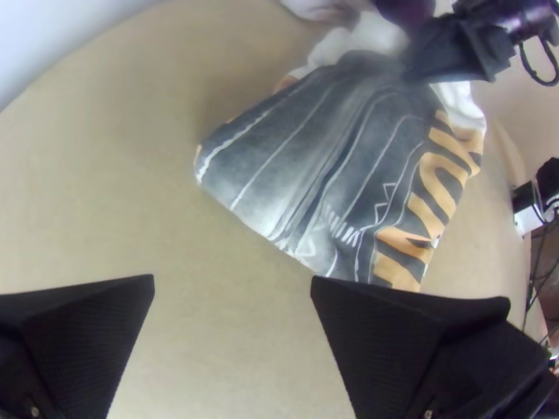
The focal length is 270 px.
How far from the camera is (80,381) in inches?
1.77

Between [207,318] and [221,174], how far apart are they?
9.5 cm

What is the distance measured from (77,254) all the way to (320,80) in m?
0.226

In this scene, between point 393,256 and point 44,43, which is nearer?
point 393,256

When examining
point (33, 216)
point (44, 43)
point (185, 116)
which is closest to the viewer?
point (33, 216)

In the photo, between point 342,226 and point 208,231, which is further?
point 208,231

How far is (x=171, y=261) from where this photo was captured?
0.168 meters

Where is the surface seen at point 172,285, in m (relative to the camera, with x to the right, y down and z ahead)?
(-0.070, 0.051, 0.163)

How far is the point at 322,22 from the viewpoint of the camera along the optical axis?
13.45 inches

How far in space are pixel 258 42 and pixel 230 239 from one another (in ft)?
0.789

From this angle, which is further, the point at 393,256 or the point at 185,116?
the point at 185,116

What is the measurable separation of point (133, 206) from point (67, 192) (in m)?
0.059

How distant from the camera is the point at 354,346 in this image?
0.258ft

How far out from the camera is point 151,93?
0.688 ft

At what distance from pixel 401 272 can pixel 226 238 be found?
0.414ft

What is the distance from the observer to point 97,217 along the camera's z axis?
0.526 feet

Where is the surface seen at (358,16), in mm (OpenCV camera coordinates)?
(151, -323, 356)

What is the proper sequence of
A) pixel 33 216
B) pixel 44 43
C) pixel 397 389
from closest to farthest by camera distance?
pixel 397 389, pixel 33 216, pixel 44 43

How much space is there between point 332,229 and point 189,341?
0.381 ft

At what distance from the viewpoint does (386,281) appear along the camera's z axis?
16.3cm

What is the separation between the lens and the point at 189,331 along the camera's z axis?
0.511 feet

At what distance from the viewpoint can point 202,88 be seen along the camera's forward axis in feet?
0.746

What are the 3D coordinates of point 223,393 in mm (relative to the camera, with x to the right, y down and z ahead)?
(-32, 124, 148)
